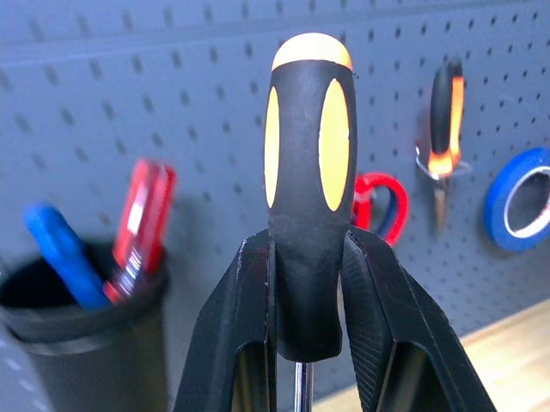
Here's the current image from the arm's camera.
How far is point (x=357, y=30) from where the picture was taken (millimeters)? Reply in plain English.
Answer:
The camera is 259 mm from point (x=357, y=30).
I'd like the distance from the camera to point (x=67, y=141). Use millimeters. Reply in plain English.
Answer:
Roughly 222 mm from the viewpoint.
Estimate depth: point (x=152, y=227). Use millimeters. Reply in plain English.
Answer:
I'd say 200 mm.
